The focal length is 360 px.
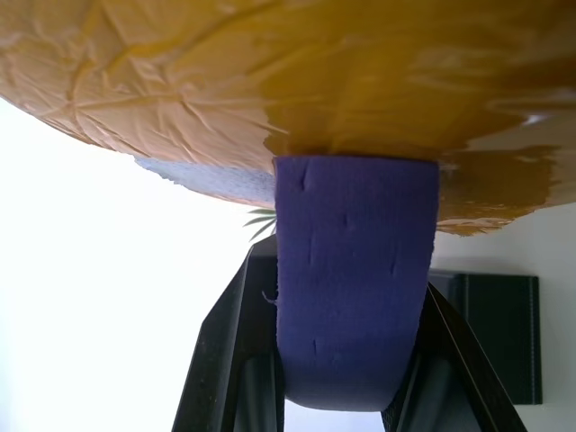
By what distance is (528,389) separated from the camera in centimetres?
32.8

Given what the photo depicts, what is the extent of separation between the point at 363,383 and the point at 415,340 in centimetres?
1.2

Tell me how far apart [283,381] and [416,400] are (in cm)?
2.3

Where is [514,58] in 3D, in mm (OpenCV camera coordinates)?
(24, -17, 37)

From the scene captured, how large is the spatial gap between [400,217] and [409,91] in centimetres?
1.9

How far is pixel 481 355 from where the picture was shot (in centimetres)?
5.9

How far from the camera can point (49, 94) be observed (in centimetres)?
6.1

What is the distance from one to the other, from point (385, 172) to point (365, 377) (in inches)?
1.42

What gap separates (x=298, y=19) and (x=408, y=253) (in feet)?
0.12

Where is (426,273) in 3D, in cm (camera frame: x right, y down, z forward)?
(2.2, 0.9, 5.6)

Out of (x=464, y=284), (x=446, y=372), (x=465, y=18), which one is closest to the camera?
(x=465, y=18)

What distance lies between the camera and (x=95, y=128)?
0.07 meters

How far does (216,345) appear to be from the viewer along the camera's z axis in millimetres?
57

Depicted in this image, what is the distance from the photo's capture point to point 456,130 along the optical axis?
0.05m

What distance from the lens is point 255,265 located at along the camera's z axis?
2.73 inches

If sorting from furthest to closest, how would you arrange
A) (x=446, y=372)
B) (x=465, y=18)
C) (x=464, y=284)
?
(x=464, y=284), (x=446, y=372), (x=465, y=18)

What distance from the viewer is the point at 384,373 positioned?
0.204ft

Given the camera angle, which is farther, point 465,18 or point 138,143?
point 138,143

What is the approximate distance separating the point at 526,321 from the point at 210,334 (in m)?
0.37

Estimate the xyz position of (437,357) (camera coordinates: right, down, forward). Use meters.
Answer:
(0.024, 0.023, 0.058)

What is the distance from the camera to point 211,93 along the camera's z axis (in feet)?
0.16

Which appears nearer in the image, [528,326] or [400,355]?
[400,355]

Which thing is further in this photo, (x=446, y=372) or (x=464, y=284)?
(x=464, y=284)
